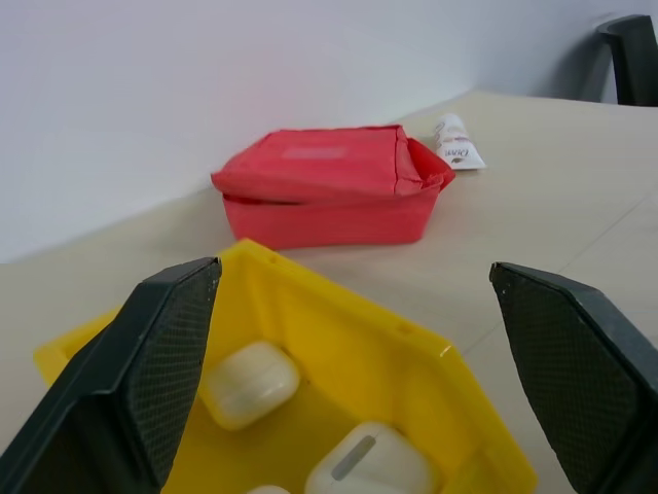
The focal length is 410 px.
Quick one: depth of the point at (x=545, y=39)?
Answer: about 875 mm
Range to the point at (x=246, y=143)?
Answer: about 580 mm
please estimate depth for the point at (x=198, y=357)
Answer: about 83 mm
Which is at a greater distance from the camera, the point at (x=293, y=271) or the point at (x=425, y=201)?
Answer: the point at (x=425, y=201)
how about the point at (x=362, y=313), is it farther than 86 mm from the camera
True or false?
Answer: true
